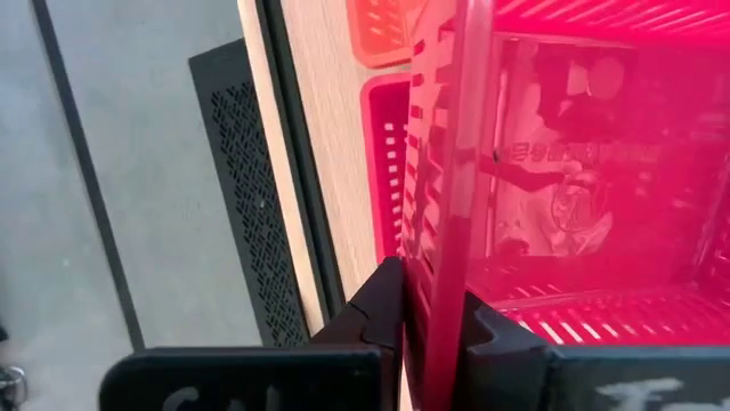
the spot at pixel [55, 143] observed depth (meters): 1.6
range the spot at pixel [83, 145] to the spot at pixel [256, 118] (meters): 1.4
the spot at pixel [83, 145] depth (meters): 1.5
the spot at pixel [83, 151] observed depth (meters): 1.5
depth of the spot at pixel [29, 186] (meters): 1.7
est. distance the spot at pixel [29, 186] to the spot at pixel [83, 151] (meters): 0.4
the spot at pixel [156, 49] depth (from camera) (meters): 1.3
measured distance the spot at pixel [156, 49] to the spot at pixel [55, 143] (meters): 0.7
